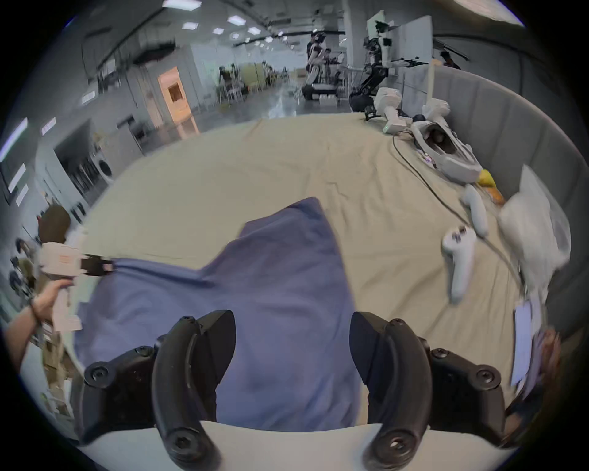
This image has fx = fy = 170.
Input: If I'm looking through this camera, how far away is the point at (x=208, y=235)? (Unit: cm)
Output: Maybe 30.5 centimetres.
Input: quick q: the point at (x=408, y=273) under 10 centimetres from the cam? True or false?
Output: False
Input: How much distance separates the camera from the point at (x=336, y=108)? (Unit: cm)
Output: 236.3 centimetres from the camera.
Input: Pick the nearer of the point at (x=292, y=320) and the point at (x=257, y=142).
Output: Going with the point at (x=292, y=320).
Input: Depth to the point at (x=370, y=92), please. (Unit: cm)
Output: Roughly 163.4 centimetres from the viewpoint.
